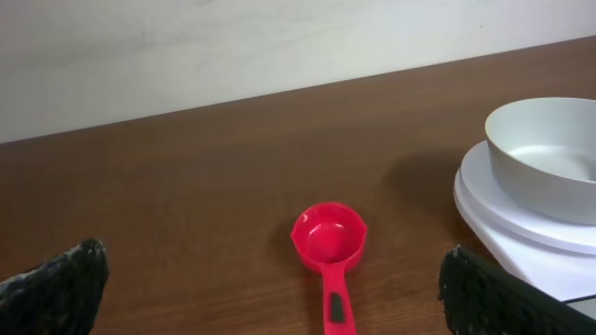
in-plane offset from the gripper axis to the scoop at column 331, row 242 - Right 4.4 centimetres; down 14.0 centimetres
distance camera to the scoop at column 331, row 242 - 30.2 centimetres
